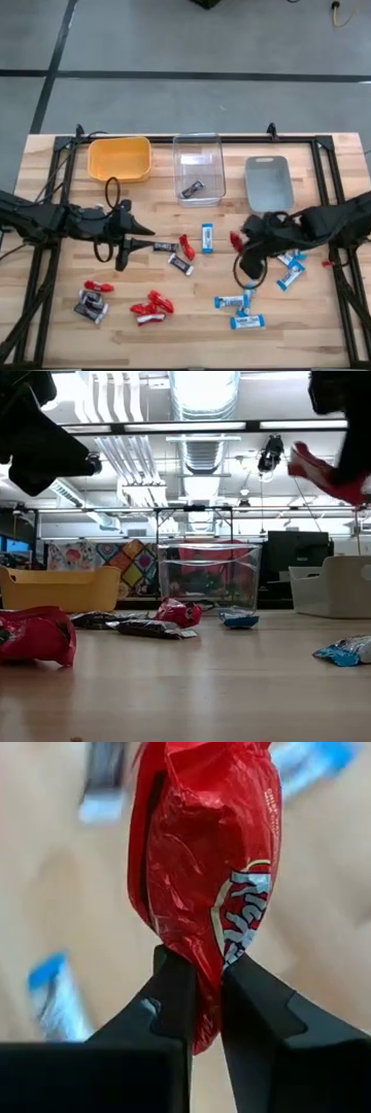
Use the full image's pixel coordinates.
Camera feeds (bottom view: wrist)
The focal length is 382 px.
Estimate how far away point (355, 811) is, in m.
0.23
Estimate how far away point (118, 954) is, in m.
0.25
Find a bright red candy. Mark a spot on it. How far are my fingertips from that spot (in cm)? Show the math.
Where the fingertips would meet: pixel (214, 966), depth ≈ 10.9 cm
Bright red candy: pixel (205, 868), depth ≈ 8.9 cm
Forward = object depth - fingertip depth = 8.9 - 10.9 = -2.0 cm
Right of the fingertips ≈ -0.4 cm
Down from the fingertips ≈ -2.6 cm
Straight-line distance = √(forward² + right² + down²) = √((-2.0)² + (-0.4)² + (-2.6)²) = 3.3 cm
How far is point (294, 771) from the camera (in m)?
0.23
